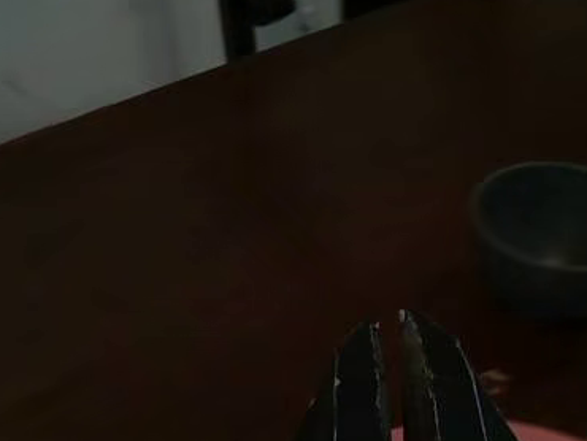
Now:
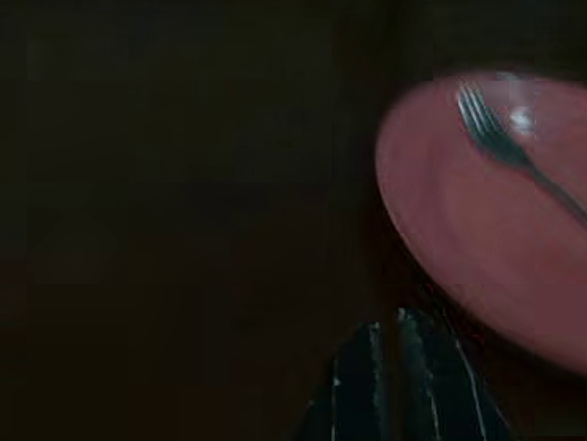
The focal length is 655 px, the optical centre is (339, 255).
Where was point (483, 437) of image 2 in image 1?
on the gripper
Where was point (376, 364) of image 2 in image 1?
on the gripper
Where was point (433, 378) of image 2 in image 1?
on the gripper
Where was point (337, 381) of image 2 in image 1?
on the gripper
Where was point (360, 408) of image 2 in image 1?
on the gripper
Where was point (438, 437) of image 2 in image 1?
on the gripper
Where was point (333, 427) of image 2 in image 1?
on the gripper
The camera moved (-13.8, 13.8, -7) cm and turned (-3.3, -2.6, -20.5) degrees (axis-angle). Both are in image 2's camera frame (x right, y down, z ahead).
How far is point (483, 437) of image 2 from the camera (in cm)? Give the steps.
Match in image 1: it moves with the camera, so can't triangulate
Depth ≈ 7.6 cm
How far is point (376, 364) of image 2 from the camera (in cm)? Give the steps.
Match in image 1: it moves with the camera, so can't triangulate
Depth ≈ 9.1 cm
